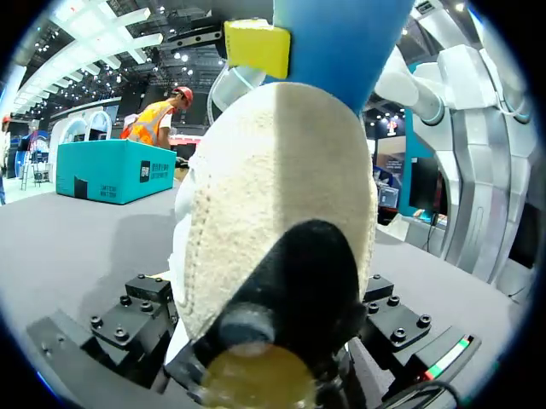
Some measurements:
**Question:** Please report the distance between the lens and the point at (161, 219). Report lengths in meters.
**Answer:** 0.271 m

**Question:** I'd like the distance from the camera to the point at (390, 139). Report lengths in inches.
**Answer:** 154.0 in

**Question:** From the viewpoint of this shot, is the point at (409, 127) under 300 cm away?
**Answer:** yep

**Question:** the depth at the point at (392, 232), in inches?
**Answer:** 57.8 in

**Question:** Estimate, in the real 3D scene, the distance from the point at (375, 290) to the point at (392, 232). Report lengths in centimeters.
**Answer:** 184.9 cm

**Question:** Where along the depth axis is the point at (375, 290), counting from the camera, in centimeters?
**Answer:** 7.5 cm

